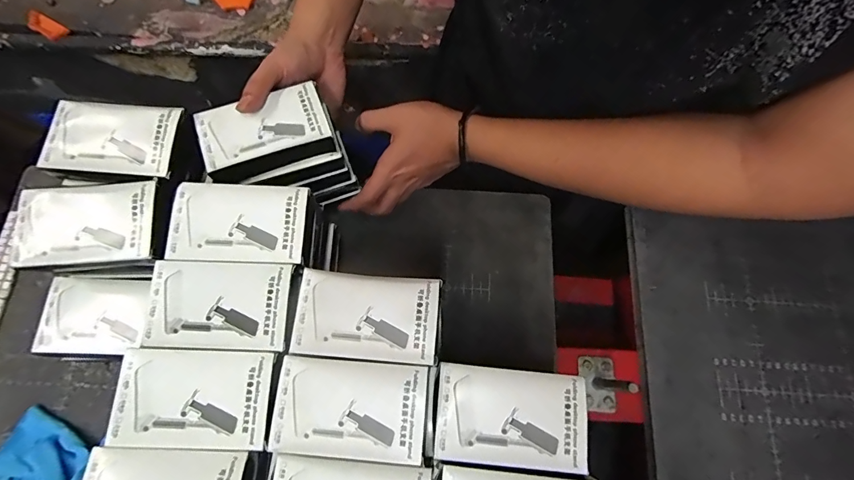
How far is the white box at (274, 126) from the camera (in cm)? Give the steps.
Edges: (201, 152), (329, 116)
Physical span ≈ 12.4 cm
Span in pixels = √((329 − 201)² + (152 − 116)²) = 133 px
Focal length ≈ 410 px
Distance from the camera = focal length × physical span ÷ span in pixels = 410 × 12.4 ÷ 133 = 38.2 cm
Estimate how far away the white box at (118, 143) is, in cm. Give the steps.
Edges: (46, 133), (173, 144)
Physical span ≈ 11.2 cm
Span in pixels = √((173 − 46)² + (144 − 133)²) = 127 px
Distance from the camera = focal length × physical span ÷ span in pixels = 410 × 11.2 ÷ 127 = 36.2 cm
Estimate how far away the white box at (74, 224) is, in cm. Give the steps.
Edges: (13, 230), (152, 220)
Physical span ≈ 11.7 cm
Span in pixels = √((152 − 13)² + (230 − 220)²) = 139 px
Distance from the camera = focal length × physical span ÷ span in pixels = 410 × 11.7 ÷ 139 = 34.5 cm
